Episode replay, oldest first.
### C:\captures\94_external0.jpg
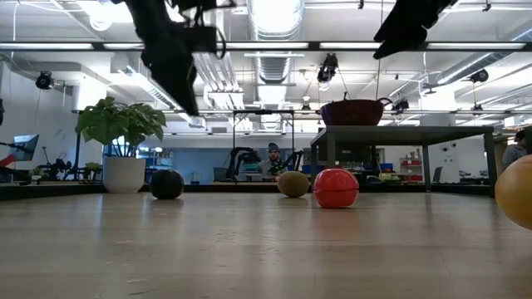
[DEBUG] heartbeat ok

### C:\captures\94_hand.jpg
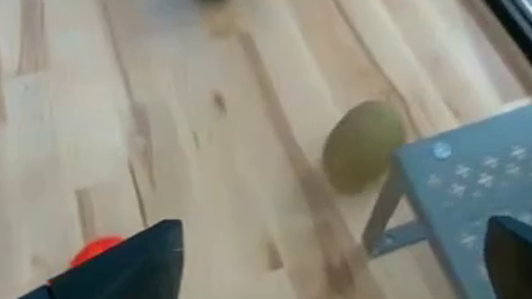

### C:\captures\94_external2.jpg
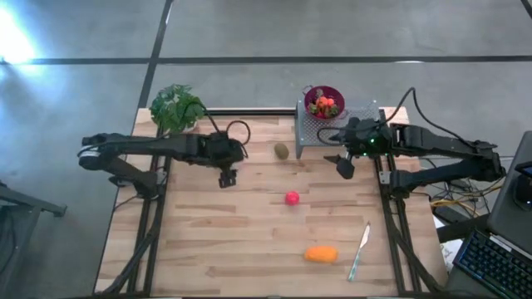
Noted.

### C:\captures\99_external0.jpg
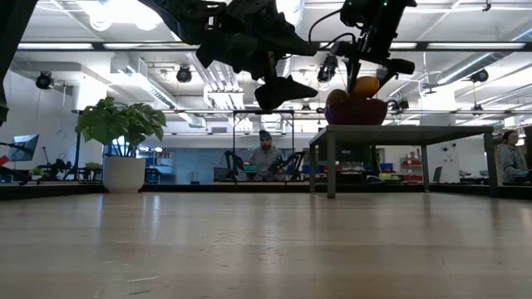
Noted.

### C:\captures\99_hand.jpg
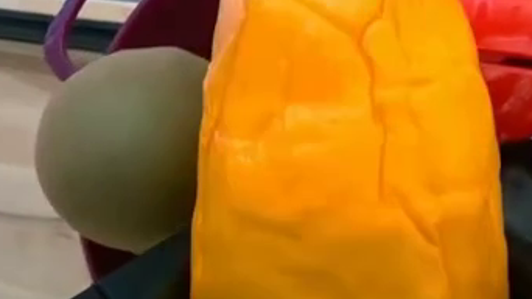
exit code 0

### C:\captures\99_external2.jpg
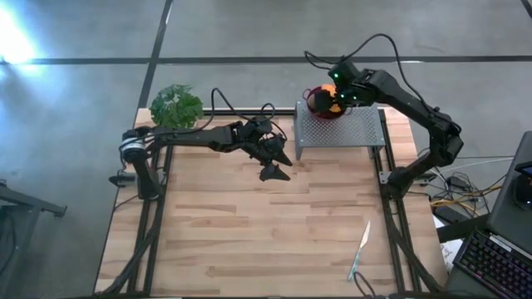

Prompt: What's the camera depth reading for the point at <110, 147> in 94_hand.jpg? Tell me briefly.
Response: The point at <110, 147> in 94_hand.jpg is at a depth of 41.6 cm.

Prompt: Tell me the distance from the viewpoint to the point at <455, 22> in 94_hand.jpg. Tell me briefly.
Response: The camera is separated from the point at <455, 22> in 94_hand.jpg by 47.2 cm.

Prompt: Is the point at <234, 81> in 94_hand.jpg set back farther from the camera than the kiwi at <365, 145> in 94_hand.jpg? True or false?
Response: True

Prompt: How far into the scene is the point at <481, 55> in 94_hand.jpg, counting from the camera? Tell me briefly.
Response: The camera sees the point at <481, 55> in 94_hand.jpg at a depth of 45.1 cm.

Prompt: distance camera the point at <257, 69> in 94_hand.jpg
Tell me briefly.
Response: Relative to the camera, the point at <257, 69> in 94_hand.jpg sits at a depth of 45.1 cm.

